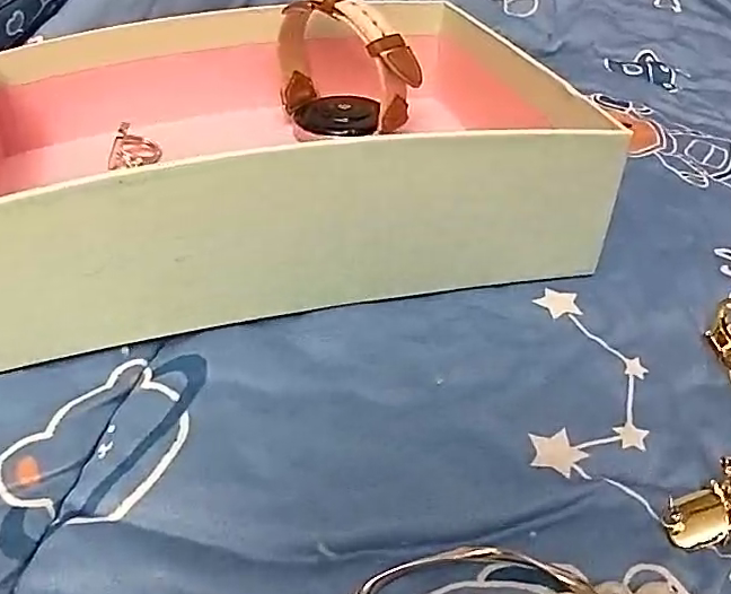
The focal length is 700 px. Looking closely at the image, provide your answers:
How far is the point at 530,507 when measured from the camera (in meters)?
0.136

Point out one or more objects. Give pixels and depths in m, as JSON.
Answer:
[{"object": "pale green box", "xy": [248, 258], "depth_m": 0.171}, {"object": "blue astronaut-print quilt", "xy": [308, 491], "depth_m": 0.138}]

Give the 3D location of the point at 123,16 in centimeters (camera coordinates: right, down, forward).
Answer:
(-11.7, -14.2, 30.7)

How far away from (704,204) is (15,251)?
0.766 ft

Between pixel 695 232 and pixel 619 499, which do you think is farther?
pixel 695 232

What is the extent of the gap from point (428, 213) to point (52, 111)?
187mm

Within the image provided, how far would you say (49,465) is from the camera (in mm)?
142

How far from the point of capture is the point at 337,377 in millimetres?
166

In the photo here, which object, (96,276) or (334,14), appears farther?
(334,14)

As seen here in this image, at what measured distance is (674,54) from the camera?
1.291 feet

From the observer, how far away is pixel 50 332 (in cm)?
16.6

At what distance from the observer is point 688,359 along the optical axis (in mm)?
177

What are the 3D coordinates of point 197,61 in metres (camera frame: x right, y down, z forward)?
(-0.071, -0.103, 0.280)

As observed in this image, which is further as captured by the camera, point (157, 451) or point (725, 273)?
point (725, 273)

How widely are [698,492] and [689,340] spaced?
5.7 centimetres

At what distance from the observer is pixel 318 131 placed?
0.268 meters

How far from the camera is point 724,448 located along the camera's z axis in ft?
0.498

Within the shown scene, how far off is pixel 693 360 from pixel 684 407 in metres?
0.020
